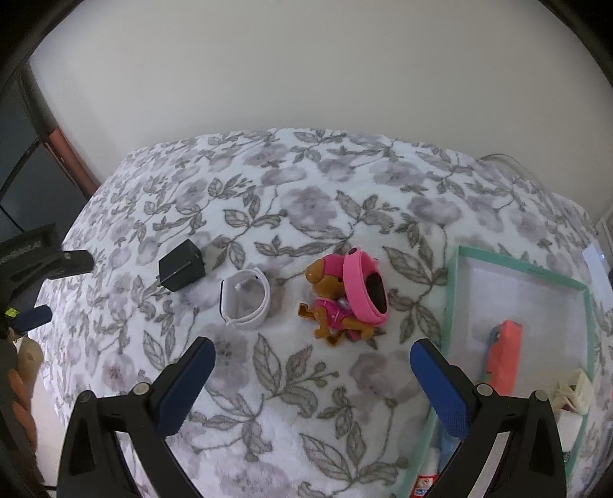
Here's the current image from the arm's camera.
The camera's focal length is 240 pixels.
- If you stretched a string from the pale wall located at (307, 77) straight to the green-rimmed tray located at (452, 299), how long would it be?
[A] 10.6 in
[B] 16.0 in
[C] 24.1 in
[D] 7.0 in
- [B] 16.0 in
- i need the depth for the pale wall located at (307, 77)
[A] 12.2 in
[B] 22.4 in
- [A] 12.2 in
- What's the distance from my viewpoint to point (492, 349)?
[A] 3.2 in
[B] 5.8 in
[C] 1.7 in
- [B] 5.8 in
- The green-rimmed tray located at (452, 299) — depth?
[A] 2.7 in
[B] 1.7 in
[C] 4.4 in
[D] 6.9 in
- [D] 6.9 in
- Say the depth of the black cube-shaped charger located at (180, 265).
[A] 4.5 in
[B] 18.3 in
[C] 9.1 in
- [C] 9.1 in
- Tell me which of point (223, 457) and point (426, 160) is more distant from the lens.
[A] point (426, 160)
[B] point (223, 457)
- [A] point (426, 160)
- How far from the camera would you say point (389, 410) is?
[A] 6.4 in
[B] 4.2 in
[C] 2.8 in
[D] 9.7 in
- [A] 6.4 in
